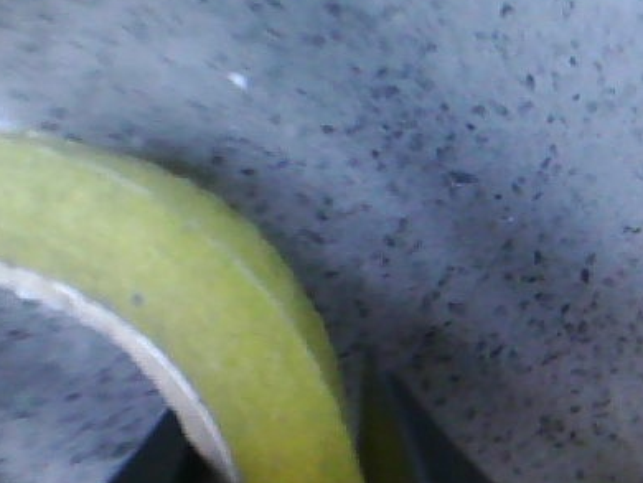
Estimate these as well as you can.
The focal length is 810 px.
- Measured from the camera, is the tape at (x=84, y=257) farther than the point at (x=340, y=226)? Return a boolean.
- false
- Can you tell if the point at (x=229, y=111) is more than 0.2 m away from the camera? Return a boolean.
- false
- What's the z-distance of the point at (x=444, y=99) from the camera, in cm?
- The point at (x=444, y=99) sits about 17.8 cm away.
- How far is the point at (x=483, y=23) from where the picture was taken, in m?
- Its depth is about 0.178 m.
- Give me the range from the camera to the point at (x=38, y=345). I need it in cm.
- About 17.2 cm.
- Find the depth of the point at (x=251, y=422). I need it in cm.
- Roughly 9.6 cm from the viewpoint.
